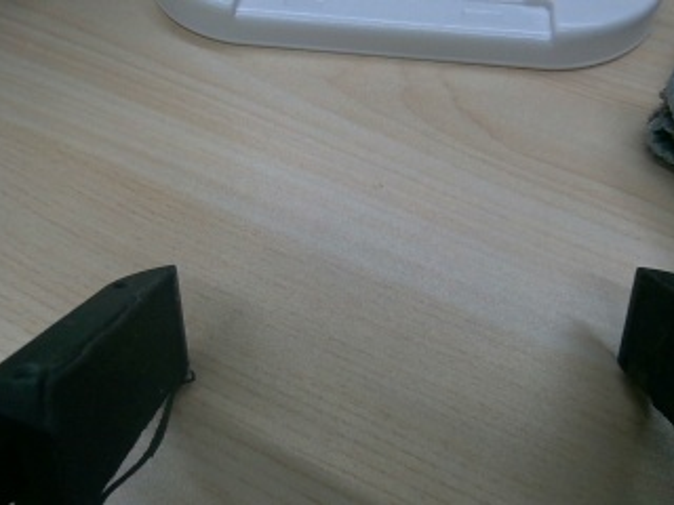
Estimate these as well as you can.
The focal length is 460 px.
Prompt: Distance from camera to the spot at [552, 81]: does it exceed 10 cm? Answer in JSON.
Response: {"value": true}

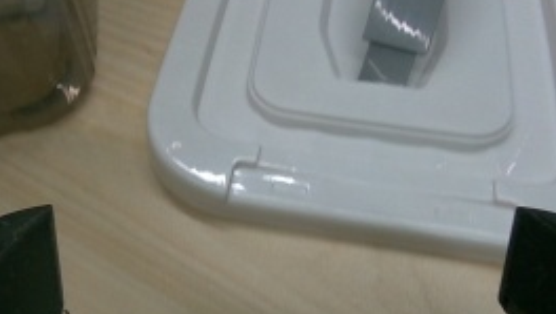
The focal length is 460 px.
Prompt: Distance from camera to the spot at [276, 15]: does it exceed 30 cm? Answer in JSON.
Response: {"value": false}

